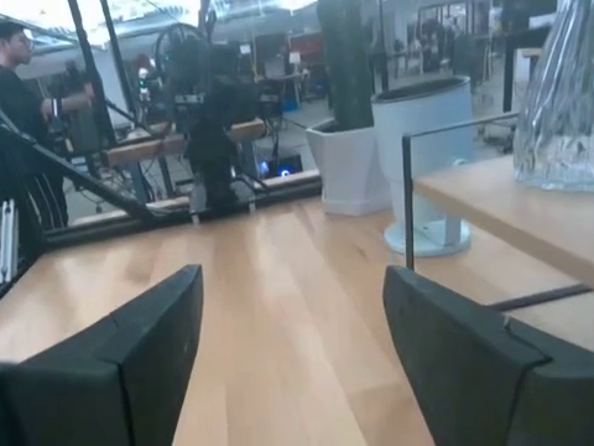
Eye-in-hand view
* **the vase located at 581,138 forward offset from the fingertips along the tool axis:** 0.125 metres
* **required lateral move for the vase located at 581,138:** right
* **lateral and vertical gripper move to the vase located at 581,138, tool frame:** right 0.171 metres, up 0.022 metres
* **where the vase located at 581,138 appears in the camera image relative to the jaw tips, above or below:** above
